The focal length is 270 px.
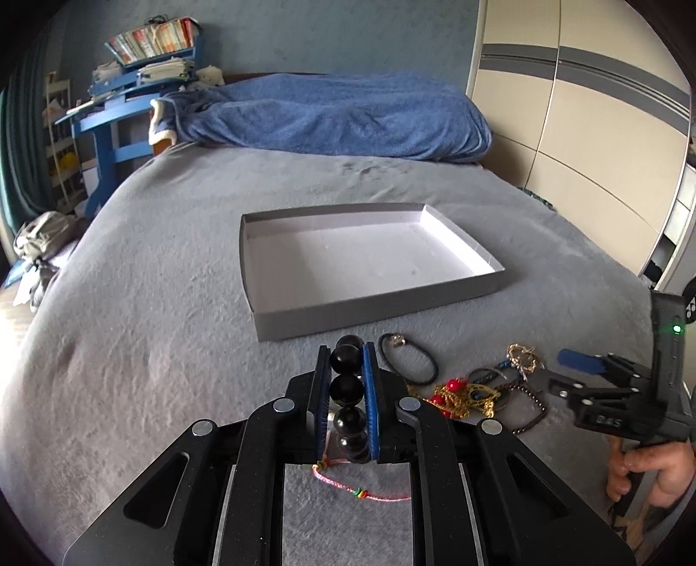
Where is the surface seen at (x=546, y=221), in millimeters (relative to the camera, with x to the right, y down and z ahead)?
(563, -189, 594)

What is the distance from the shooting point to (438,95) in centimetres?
88.8

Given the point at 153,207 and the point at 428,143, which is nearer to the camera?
the point at 153,207

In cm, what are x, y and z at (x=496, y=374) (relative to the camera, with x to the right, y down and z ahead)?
(13.8, 8.0, 21.3)

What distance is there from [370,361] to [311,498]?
10.6 cm

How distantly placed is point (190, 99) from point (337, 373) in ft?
3.993

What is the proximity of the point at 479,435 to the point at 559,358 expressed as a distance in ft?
0.828

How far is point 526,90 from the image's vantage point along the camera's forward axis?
1045mm

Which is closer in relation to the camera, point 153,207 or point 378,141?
point 153,207

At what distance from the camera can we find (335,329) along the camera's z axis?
9.47 inches

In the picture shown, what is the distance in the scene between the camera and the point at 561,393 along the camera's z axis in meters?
0.151

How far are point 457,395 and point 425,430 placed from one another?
0.144m

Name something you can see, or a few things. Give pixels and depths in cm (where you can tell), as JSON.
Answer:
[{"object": "black bead bracelet", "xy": [346, 387]}, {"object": "blue duvet", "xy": [330, 113], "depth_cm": 84.2}, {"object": "shallow grey box", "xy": [454, 296], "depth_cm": 27.7}, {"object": "grey blanket", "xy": [152, 313], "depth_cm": 22.2}]

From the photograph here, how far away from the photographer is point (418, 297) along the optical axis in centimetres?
25.0

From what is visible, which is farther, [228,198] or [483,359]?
[228,198]

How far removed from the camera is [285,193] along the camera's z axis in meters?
0.484

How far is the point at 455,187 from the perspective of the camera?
0.684 meters

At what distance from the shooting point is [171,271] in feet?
0.901
